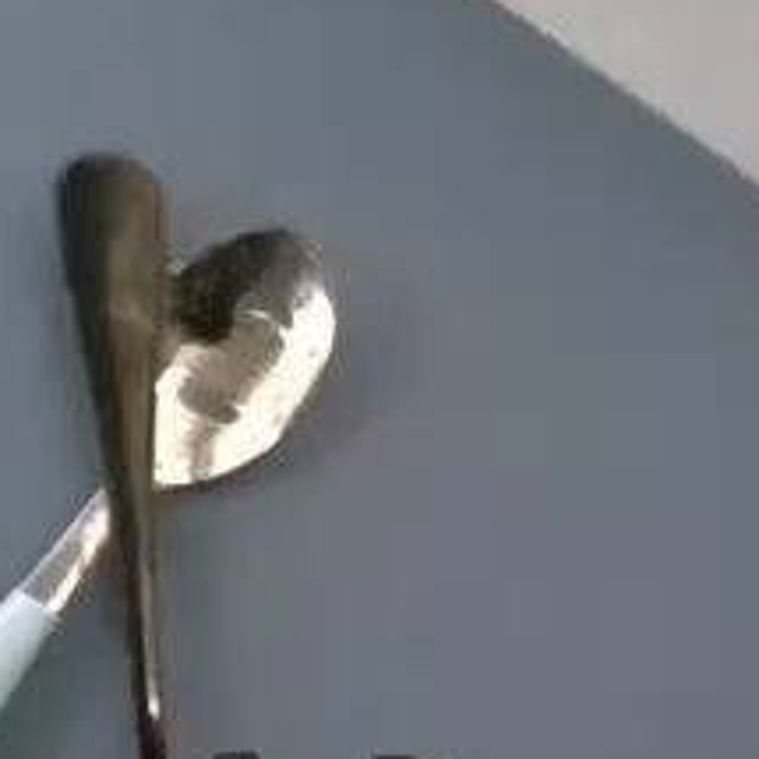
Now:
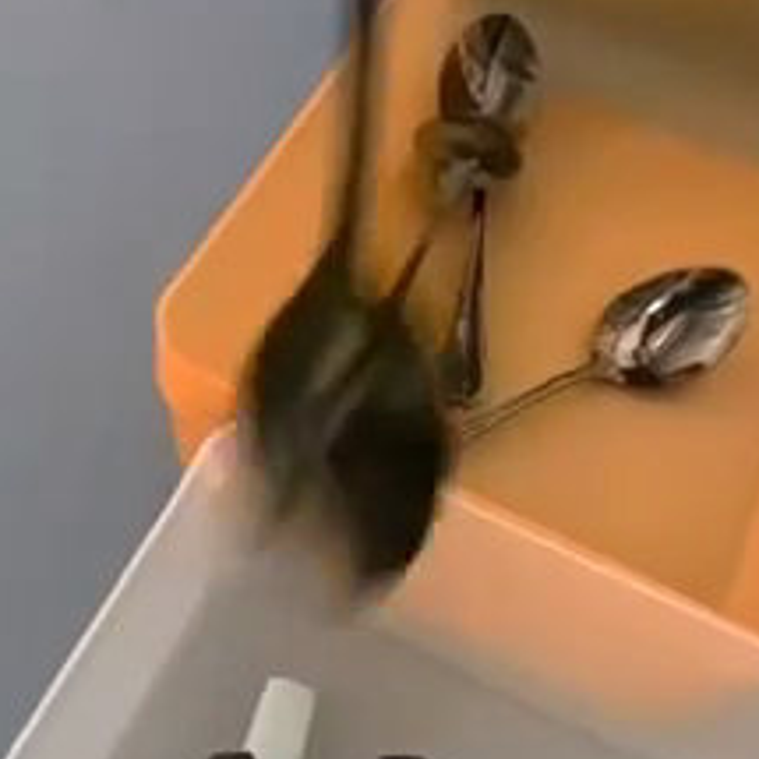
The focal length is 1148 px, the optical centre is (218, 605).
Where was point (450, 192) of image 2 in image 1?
out of view
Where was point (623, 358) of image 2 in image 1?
out of view
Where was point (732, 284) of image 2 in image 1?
out of view
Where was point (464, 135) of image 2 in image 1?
out of view
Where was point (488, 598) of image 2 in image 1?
out of view
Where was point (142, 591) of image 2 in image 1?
out of view
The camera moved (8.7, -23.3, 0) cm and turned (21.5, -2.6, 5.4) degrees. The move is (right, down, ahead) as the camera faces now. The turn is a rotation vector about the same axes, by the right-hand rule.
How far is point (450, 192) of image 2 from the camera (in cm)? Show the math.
In image 1: out of view, so can't triangulate
Depth ≈ 40.8 cm
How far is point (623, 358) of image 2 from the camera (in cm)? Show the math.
In image 1: out of view, so can't triangulate
Depth ≈ 37.1 cm
